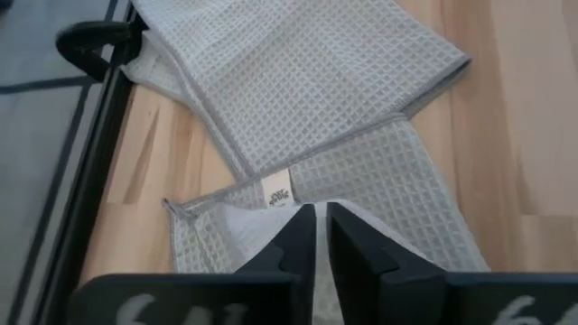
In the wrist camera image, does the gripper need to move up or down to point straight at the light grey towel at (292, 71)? up
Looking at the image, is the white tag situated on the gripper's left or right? left
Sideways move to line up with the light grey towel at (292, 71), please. left: 1.1 centimetres
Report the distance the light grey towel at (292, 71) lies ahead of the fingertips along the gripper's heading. roughly 18.2 centimetres
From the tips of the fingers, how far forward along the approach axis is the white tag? roughly 12.5 centimetres
